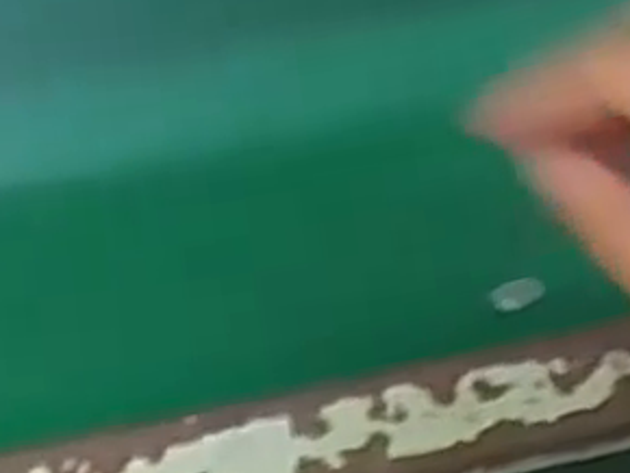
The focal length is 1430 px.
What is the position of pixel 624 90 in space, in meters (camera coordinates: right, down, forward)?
(0.064, -0.030, 0.292)

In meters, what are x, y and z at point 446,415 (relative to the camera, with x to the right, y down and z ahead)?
(0.039, 0.052, 0.418)

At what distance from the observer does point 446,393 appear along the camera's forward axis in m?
0.422

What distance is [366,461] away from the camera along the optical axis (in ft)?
1.335

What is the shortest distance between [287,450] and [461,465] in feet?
0.164

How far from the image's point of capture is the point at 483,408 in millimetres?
419

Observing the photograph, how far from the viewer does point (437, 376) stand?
1.394ft

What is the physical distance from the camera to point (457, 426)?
0.415 metres

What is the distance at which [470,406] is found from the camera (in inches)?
16.52

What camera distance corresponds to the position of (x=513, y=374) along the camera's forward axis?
1.396ft

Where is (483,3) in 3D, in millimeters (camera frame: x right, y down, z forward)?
(68, -95, 572)

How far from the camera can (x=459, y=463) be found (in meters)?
0.409
